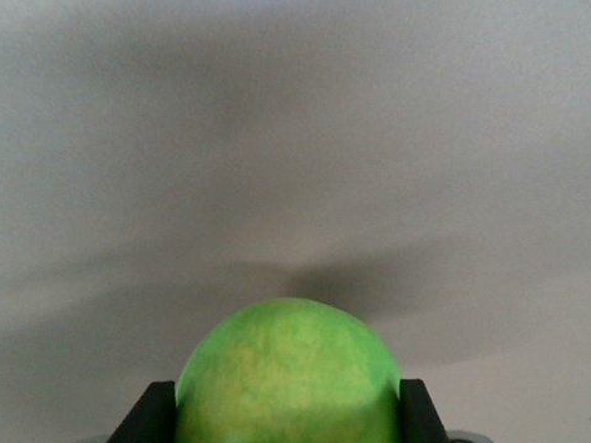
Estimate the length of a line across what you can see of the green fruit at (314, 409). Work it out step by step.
Physical span ≈ 6.7 cm
Opposite edges: (178, 409), (395, 409)
Span in the image = 395 − 178 = 217 px
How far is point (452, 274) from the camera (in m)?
0.213
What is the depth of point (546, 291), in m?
0.220
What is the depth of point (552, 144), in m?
0.185
